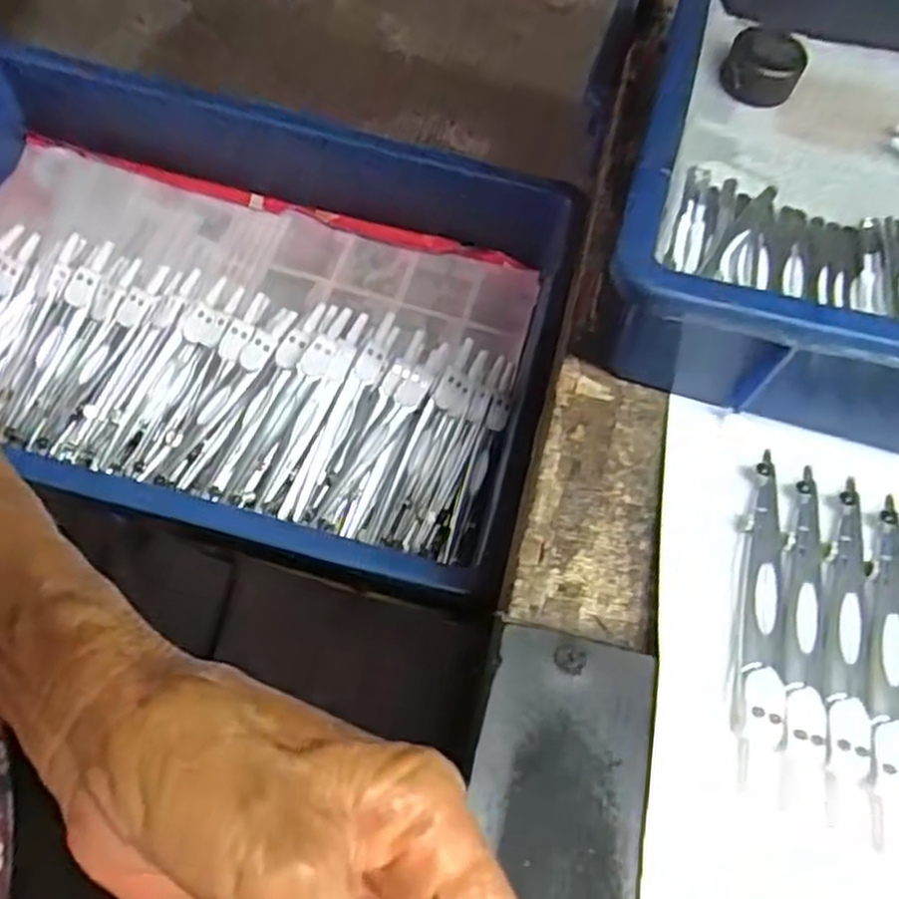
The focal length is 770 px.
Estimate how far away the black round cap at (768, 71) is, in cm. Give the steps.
Endpoints: (782, 31), (744, 104)
Real span ~ 4.0 cm
Apparent span = sqrt((782 - 744)**2 + (104 - 31)**2) = 82 px
Distance from the camera = focal length * real span / apparent span = 770 * 4.0 / 82 = 37.6 cm
